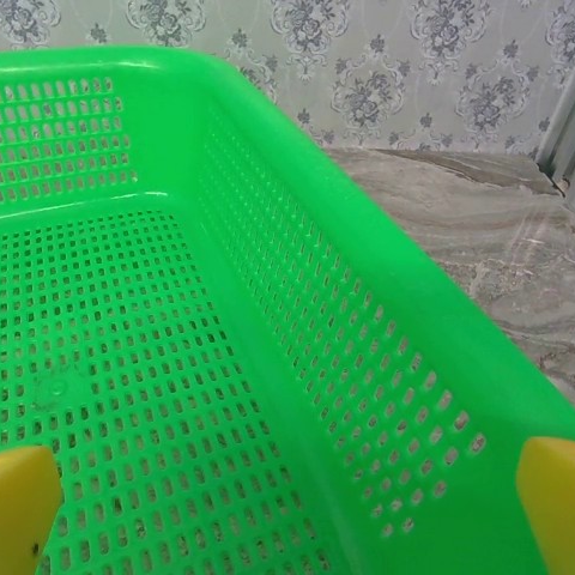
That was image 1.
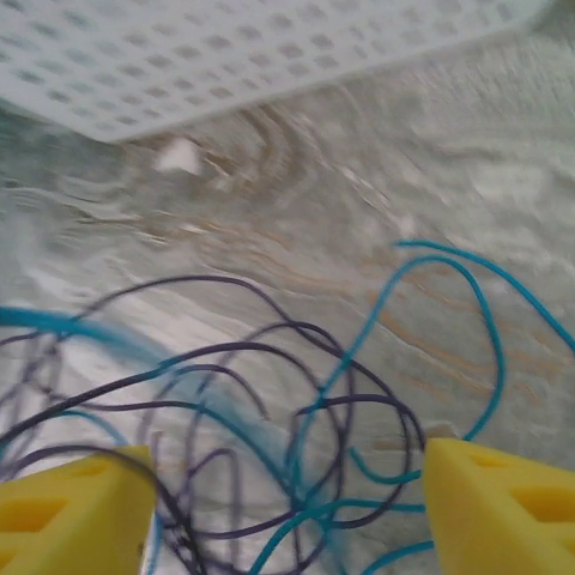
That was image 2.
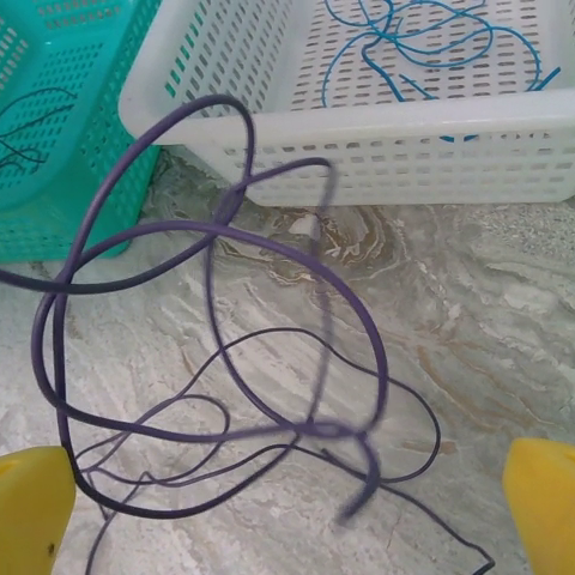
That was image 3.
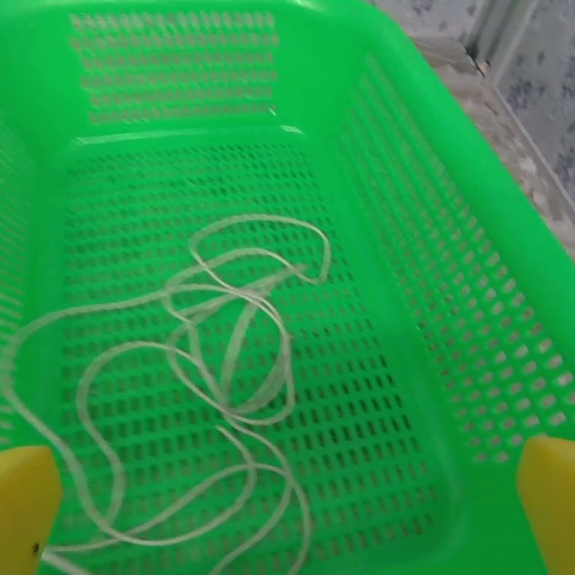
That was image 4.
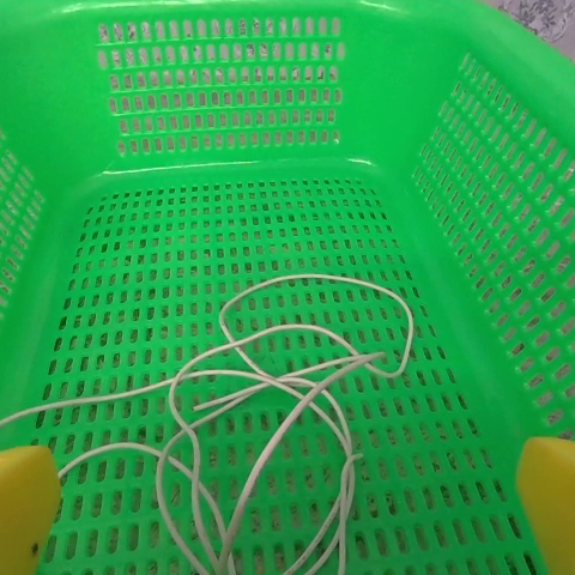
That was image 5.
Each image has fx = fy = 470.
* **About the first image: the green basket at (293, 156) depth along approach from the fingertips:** 0.143 m.
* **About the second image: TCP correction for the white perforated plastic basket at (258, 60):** 0.009 m left, then 0.074 m up.
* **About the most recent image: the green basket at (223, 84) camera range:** 0.244 m.
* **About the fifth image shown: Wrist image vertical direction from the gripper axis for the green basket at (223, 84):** Up.
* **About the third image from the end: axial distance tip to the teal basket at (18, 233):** 0.198 m.
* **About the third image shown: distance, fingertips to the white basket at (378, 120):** 0.136 m.
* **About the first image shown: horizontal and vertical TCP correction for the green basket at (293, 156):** 0.004 m right, then 0.036 m up.
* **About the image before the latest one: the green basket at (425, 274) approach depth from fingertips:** 0.163 m.
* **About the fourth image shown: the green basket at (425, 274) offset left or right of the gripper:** 0.077 m right.
